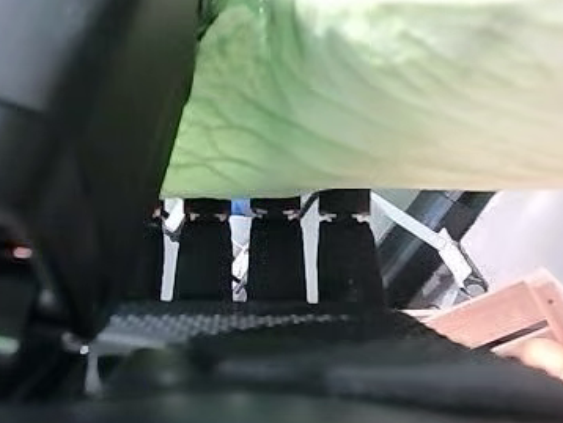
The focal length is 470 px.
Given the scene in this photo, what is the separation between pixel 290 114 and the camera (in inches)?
3.95

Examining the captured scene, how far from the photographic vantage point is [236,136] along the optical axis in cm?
10.5

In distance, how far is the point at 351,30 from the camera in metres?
0.089

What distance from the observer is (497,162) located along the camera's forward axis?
0.106m

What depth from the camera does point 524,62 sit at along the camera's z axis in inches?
3.55

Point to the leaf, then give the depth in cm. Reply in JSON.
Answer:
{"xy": [474, 22], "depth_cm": 8.7}

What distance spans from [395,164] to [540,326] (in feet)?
1.722

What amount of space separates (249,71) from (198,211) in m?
0.040

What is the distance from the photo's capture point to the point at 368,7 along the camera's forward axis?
0.087 m

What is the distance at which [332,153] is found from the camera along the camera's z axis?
0.344 feet

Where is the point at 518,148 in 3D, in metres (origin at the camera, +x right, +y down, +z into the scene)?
(0.048, -0.013, 0.103)

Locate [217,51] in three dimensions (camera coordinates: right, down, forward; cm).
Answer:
(-1.3, -3.3, 9.5)

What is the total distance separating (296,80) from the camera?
0.315ft

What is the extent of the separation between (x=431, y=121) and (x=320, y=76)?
0.081 ft
